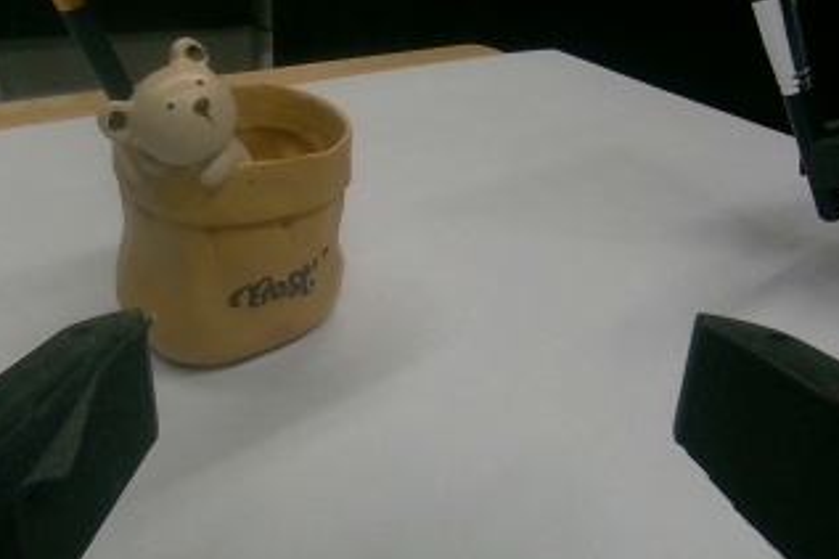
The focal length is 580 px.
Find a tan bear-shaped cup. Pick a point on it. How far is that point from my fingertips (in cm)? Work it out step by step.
Where the fingertips would meet: pixel (410, 345), depth ~ 11.4 cm
Tan bear-shaped cup: pixel (234, 154), depth ~ 16.2 cm
Ahead = object depth - fingertip depth = 16.2 - 11.4 = 4.8 cm
Right of the fingertips ~ -4.5 cm
Down from the fingertips ~ -5.1 cm
Distance = sqrt(ahead**2 + right**2 + down**2) = sqrt(4.8**2 + (-4.5)**2 + (-5.1)**2) = 8.3 cm
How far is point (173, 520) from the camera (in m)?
0.16
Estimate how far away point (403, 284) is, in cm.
25.9
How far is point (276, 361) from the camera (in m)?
0.21
